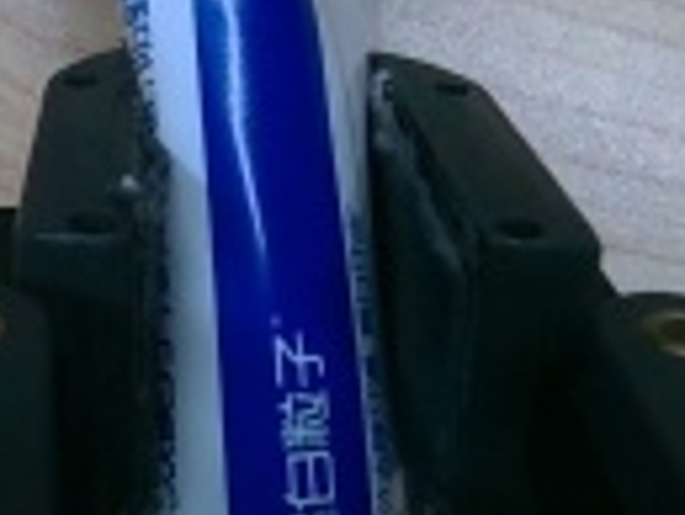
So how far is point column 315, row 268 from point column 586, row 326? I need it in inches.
about 0.8 inches
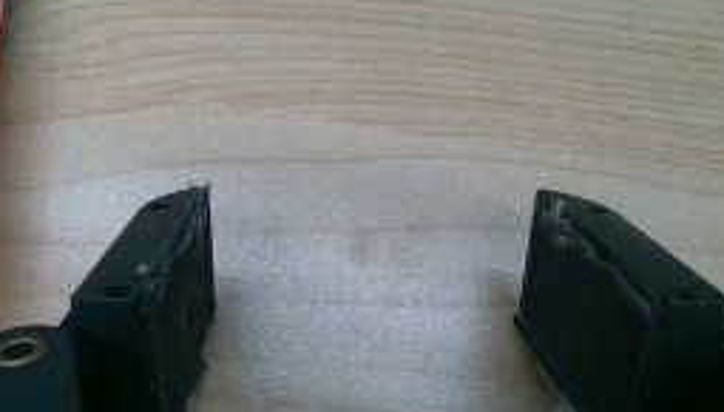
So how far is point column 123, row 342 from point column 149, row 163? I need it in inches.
about 2.5 inches
